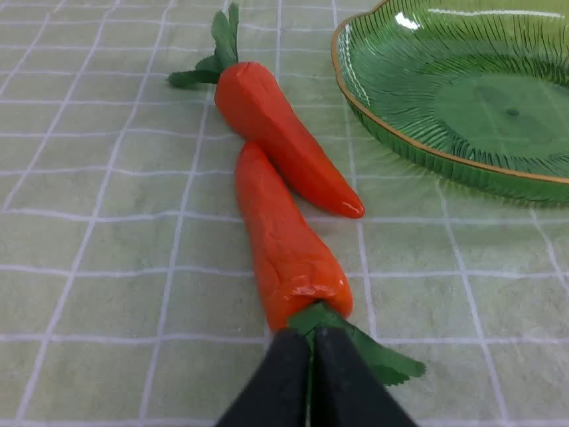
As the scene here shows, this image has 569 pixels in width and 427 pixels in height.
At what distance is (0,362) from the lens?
0.251m

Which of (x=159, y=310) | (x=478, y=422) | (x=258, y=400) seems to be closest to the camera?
(x=258, y=400)

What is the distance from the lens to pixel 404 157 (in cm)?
34.6

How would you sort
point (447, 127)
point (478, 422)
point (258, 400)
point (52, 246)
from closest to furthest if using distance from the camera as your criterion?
point (258, 400), point (478, 422), point (52, 246), point (447, 127)

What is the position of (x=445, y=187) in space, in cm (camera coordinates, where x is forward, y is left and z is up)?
(34.0, -9.2, 1.5)

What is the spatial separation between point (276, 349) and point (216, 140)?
0.918ft

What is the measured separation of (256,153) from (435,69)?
181 millimetres

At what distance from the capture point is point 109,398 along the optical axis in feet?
0.785

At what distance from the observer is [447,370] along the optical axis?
0.822ft

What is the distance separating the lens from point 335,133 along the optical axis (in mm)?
382

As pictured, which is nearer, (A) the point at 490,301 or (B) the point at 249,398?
(B) the point at 249,398

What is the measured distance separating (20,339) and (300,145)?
0.166m

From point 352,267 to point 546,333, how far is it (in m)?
0.092

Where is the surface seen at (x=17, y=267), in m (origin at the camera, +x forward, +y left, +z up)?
(0.291, 0.127, -0.026)

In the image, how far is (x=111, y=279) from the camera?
0.286m

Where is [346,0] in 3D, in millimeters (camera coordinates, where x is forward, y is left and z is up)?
(539, -56, 191)

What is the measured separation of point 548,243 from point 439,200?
60 mm

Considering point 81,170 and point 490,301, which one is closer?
point 490,301

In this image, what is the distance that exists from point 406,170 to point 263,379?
10.86 inches

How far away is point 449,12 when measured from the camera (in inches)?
17.69

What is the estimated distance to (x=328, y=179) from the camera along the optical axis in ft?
1.033

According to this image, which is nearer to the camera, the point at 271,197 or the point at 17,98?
the point at 271,197

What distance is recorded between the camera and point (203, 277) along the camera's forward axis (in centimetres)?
28.7
